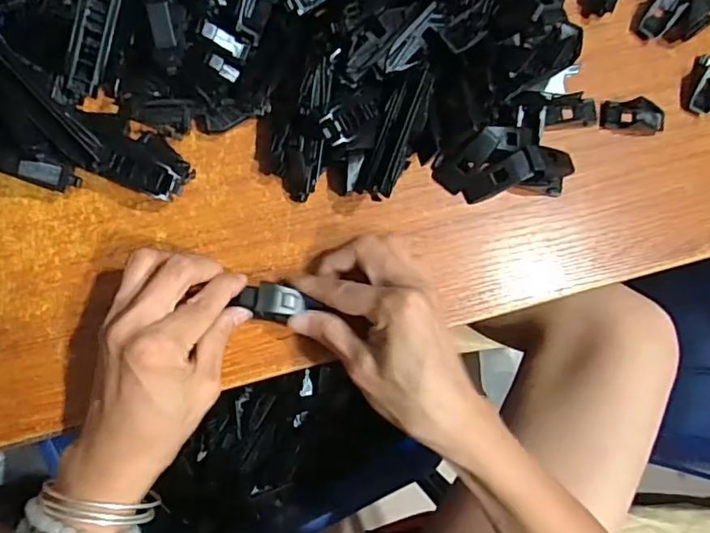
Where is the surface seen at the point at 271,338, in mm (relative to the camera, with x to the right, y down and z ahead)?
(-51, 45, 336)

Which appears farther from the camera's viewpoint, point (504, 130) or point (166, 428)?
point (504, 130)

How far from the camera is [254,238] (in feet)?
1.128

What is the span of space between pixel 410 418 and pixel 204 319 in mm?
119

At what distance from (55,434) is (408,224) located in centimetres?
24.4

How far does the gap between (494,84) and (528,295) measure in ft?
0.433

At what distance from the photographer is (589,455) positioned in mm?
424

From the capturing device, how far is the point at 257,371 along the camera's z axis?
332 millimetres

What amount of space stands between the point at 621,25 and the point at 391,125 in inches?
7.52

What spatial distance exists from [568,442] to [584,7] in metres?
0.310

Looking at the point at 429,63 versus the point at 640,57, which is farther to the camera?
the point at 640,57

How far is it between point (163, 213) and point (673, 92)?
1.140 ft

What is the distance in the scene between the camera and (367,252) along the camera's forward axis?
316 millimetres

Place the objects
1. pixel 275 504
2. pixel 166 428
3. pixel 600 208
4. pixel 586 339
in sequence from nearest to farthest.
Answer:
pixel 166 428
pixel 600 208
pixel 586 339
pixel 275 504

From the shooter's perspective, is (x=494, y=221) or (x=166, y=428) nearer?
(x=166, y=428)

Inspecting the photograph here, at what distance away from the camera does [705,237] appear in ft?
1.305

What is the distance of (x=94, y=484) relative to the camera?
26.5 centimetres

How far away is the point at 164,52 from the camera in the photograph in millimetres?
292

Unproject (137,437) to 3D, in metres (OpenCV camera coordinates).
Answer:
(-0.107, 0.084, 0.264)

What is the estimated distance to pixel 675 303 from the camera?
0.865 meters

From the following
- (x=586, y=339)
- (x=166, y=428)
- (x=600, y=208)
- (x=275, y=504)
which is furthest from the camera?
(x=275, y=504)

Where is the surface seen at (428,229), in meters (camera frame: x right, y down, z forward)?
(0.046, -0.022, 0.366)

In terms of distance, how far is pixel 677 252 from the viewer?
0.390 meters
